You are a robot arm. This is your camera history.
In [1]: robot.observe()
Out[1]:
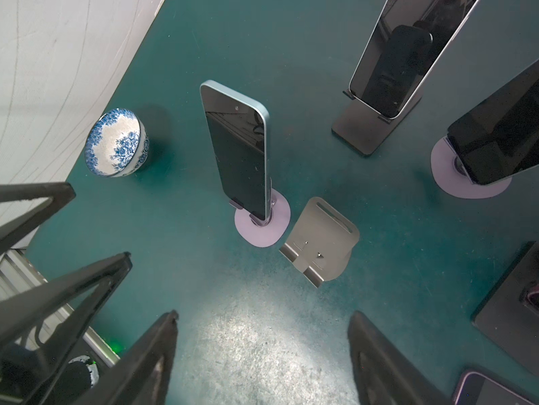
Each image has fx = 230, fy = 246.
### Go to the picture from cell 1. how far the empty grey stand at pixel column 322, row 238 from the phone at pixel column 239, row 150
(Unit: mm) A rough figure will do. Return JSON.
{"estimate_mm": 118}

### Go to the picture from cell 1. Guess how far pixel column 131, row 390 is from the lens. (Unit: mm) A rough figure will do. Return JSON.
{"estimate_mm": 64}

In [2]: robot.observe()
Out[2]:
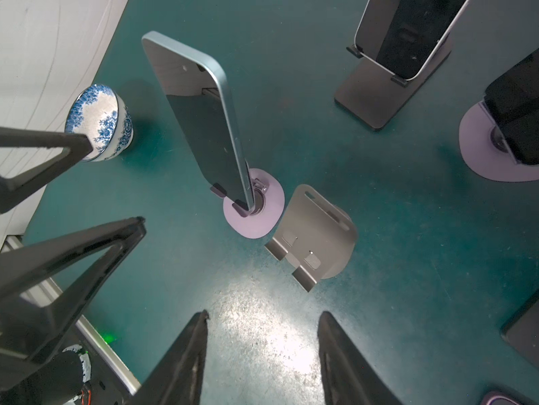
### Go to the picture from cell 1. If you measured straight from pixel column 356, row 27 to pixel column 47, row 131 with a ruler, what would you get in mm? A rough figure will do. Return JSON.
{"estimate_mm": 615}

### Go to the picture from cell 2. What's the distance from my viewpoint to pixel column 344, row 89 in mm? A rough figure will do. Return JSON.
{"estimate_mm": 279}

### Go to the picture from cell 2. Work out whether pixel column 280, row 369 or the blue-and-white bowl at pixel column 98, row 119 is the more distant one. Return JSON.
{"estimate": "blue-and-white bowl at pixel column 98, row 119"}

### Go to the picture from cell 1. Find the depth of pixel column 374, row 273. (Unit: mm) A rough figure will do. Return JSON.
{"estimate_mm": 295}

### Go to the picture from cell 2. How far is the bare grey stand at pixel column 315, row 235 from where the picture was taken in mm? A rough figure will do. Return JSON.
{"estimate_mm": 190}

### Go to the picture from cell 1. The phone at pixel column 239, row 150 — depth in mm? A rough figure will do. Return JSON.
{"estimate_mm": 210}

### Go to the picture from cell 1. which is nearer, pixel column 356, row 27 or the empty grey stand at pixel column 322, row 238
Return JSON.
{"estimate": "empty grey stand at pixel column 322, row 238"}

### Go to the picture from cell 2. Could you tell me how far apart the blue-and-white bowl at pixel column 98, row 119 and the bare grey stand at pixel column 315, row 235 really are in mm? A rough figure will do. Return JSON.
{"estimate_mm": 425}

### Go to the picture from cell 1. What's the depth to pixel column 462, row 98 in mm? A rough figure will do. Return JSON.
{"estimate_mm": 312}

